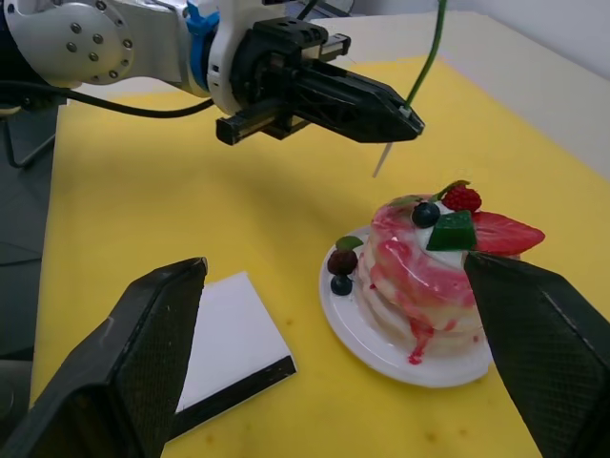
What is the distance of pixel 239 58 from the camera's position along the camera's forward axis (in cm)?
21.2

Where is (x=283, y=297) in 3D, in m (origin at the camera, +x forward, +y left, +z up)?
(0.258, 0.017, -0.050)

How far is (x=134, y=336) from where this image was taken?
6.3cm

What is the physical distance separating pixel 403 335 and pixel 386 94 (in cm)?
13.5

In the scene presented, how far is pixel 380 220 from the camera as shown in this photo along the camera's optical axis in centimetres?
22.2

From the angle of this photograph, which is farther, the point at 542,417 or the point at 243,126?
the point at 243,126

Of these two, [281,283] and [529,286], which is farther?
[281,283]

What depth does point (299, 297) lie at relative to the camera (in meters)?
0.260

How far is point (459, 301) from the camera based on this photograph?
0.189 metres

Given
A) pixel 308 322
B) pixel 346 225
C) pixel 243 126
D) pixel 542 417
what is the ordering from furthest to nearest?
pixel 346 225 → pixel 308 322 → pixel 243 126 → pixel 542 417

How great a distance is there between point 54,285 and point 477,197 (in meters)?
0.276

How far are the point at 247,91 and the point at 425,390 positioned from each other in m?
0.208

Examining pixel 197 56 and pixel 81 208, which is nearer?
pixel 197 56

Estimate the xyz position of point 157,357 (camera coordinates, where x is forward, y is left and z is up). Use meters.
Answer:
(0.069, 0.028, -0.025)

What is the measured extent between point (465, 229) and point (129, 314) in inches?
6.43

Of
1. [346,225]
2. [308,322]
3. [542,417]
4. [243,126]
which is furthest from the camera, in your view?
[346,225]

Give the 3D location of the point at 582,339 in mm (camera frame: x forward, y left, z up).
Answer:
(61, -45, -19)

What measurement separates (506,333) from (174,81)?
10.03 inches

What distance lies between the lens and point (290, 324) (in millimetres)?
245

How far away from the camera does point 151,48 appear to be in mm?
240

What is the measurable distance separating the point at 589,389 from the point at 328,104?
176 millimetres

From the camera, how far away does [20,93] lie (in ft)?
0.796

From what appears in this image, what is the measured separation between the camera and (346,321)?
235 mm
